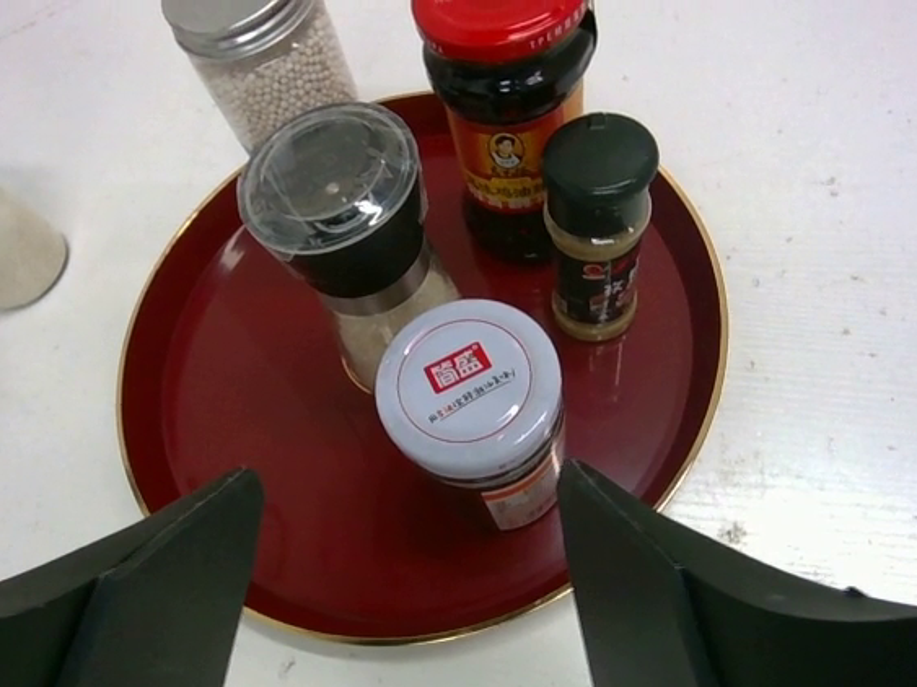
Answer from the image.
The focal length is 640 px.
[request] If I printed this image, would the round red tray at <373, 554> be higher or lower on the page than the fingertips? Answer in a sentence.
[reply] The round red tray at <373, 554> is lower in the image.
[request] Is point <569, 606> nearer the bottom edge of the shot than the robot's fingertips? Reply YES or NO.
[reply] YES.
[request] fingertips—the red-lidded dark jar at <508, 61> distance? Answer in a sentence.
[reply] The Euclidean distance from the gripper fingertips to the red-lidded dark jar at <508, 61> is 0.16 m.
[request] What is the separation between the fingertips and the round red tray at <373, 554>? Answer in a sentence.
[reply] The distance from the fingertips to the round red tray is 0.15 m.
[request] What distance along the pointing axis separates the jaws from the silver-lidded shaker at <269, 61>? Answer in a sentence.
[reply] The approach-axis offset between the TCP and the silver-lidded shaker at <269, 61> is 0.17 m.
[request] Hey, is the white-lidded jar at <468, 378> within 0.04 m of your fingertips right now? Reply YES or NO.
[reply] NO
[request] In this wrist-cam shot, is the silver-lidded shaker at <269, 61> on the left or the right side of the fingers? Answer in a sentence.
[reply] With the gripper as reference, the silver-lidded shaker at <269, 61> sits to the left.
